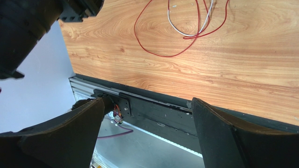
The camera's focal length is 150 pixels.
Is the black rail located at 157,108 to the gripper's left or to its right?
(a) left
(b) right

(b)

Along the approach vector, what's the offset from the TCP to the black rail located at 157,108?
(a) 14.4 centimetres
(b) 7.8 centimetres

(a)

